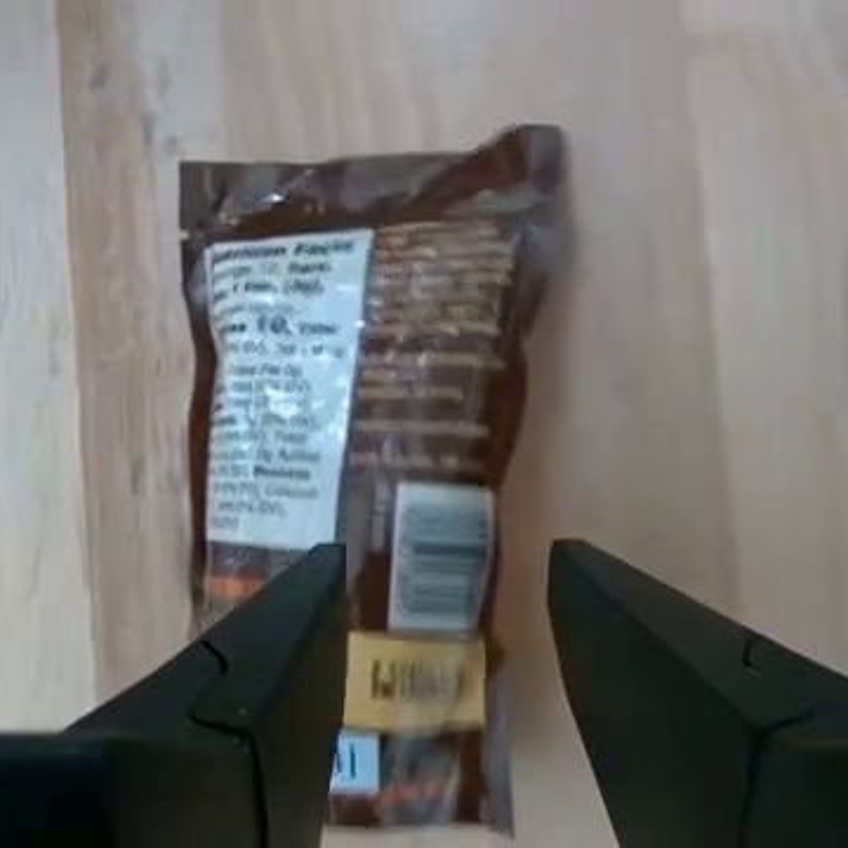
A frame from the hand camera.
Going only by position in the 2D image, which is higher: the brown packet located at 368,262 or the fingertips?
The brown packet located at 368,262 is higher in the 2D image.
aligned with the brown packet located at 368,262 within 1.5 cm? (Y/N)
N.
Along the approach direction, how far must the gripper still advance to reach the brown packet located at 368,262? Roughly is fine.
That'd be 5 cm.
